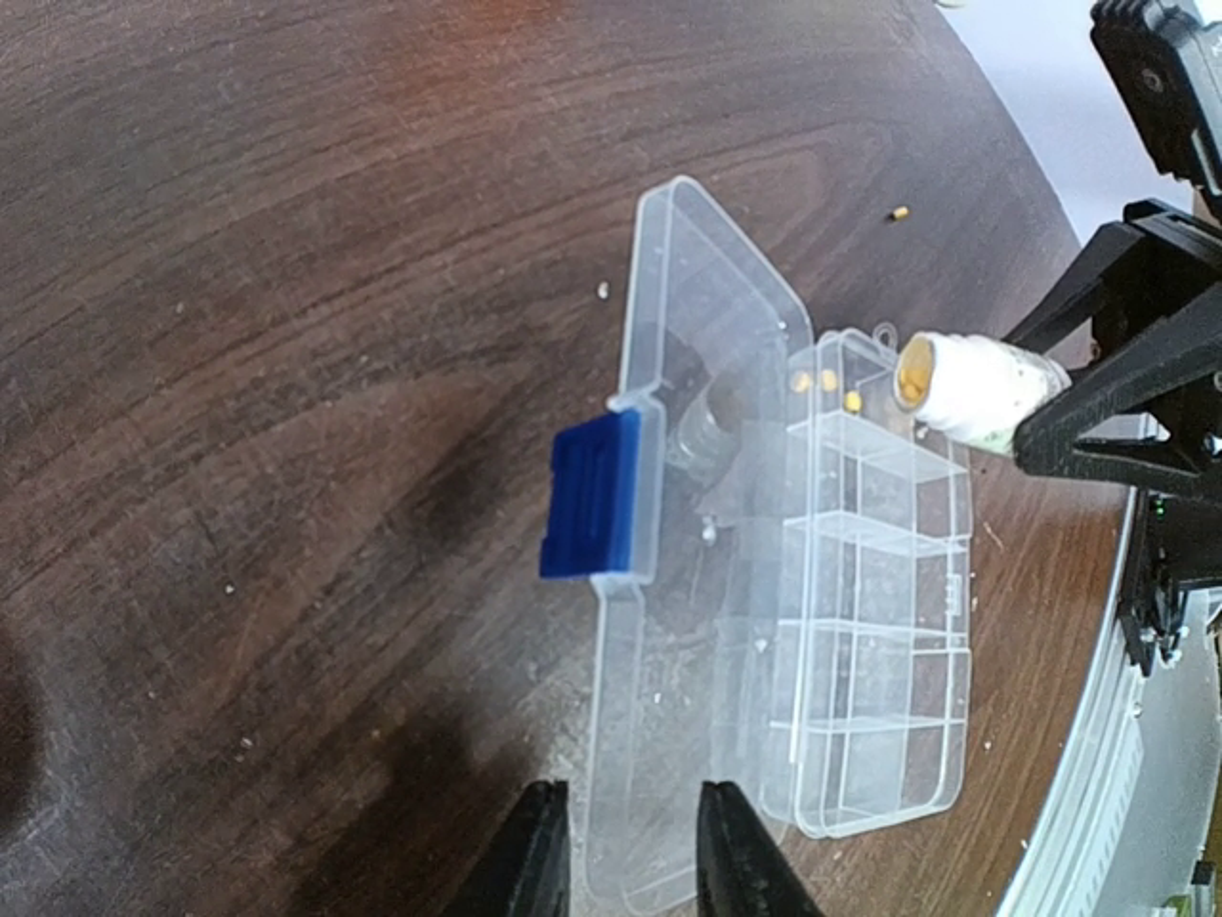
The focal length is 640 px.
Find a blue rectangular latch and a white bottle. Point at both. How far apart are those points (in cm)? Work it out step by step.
Blue rectangular latch: pixel (587, 543), depth ≈ 9.1 cm
White bottle: pixel (974, 386), depth ≈ 14.5 cm
Offset in the image plane ≈ 9.8 cm
Depth offset = 14.5 - 9.1 = 5.4 cm
Distance = √(offset in the image plane² + depth offset²) = √(9.8² + 5.4²) = 11.2 cm
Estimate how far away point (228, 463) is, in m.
0.10
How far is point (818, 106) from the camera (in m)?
0.21
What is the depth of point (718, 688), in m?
0.12
